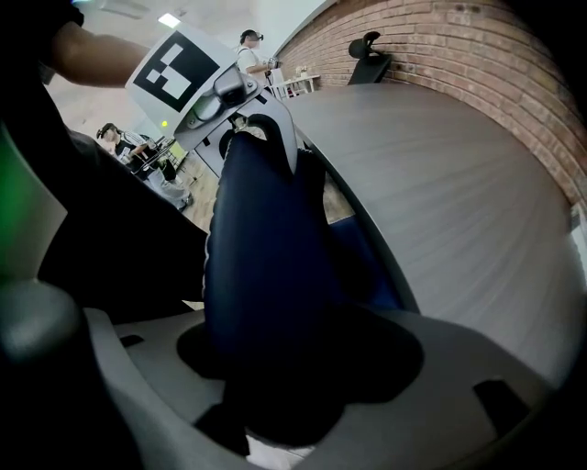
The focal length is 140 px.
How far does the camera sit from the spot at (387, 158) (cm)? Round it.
The depth is 13 cm.

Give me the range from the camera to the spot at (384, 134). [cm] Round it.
16 cm or so.

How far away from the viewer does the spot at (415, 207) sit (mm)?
About 98 mm.

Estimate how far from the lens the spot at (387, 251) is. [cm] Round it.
Around 9 cm.

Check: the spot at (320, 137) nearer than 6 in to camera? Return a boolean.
false

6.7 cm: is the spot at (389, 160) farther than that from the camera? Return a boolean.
true

